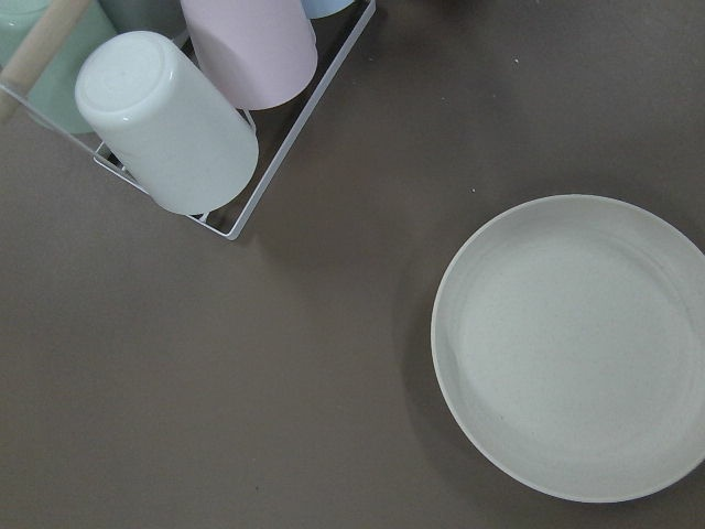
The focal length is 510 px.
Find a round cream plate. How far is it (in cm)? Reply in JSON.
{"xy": [568, 322], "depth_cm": 36.1}
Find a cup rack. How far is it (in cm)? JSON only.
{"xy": [280, 123], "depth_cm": 40.6}
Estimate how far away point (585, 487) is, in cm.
32.7
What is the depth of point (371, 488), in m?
0.356
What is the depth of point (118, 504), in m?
0.369
